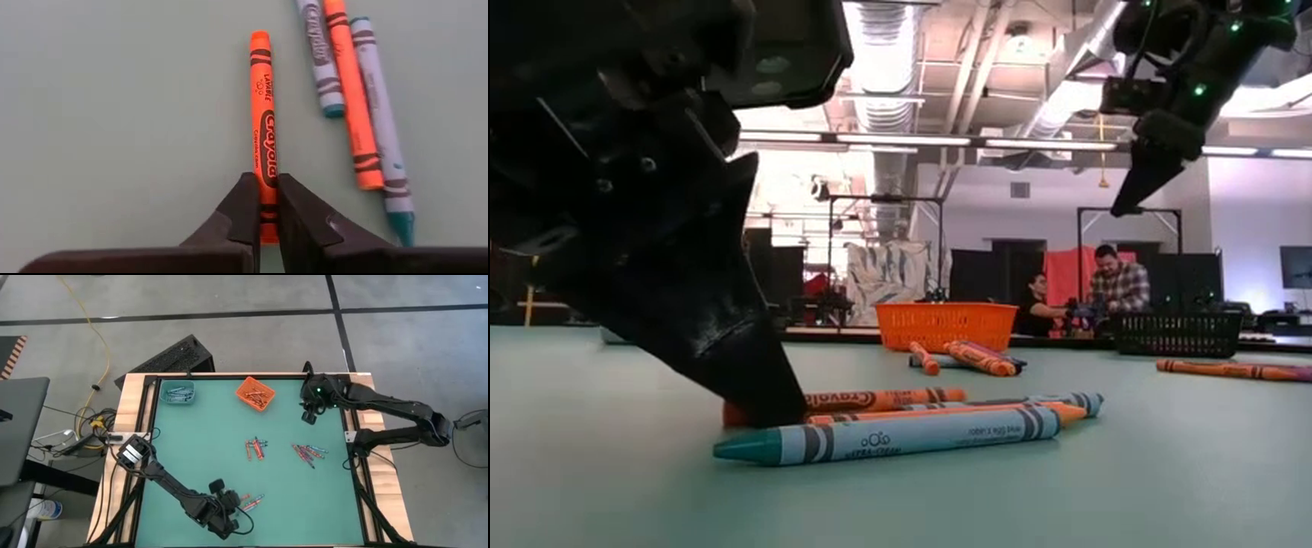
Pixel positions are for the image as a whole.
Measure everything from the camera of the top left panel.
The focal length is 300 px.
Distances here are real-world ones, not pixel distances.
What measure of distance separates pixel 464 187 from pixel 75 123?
170 mm

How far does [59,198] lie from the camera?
12.8 centimetres

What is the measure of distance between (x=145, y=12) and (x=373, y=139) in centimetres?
12.2

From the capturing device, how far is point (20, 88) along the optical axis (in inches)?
5.55

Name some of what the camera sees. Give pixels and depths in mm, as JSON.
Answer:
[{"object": "orange-red crayon", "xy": [263, 124], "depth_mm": 106}]

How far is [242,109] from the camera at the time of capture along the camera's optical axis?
0.13m

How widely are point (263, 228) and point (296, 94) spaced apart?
0.257 feet

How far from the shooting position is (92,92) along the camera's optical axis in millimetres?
138

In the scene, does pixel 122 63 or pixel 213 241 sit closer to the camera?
pixel 213 241

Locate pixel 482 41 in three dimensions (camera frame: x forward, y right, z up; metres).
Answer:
(0.132, 0.106, 0.043)

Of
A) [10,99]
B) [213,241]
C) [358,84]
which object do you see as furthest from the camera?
[10,99]

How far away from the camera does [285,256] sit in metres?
0.08

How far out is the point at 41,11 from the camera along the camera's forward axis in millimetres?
151

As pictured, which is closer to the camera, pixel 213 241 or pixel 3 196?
pixel 213 241

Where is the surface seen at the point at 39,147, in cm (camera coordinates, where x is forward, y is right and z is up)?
(13.4, -9.4, -0.5)

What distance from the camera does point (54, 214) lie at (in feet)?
0.41

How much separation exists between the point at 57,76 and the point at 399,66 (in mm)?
160

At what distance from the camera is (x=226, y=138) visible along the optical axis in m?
0.13
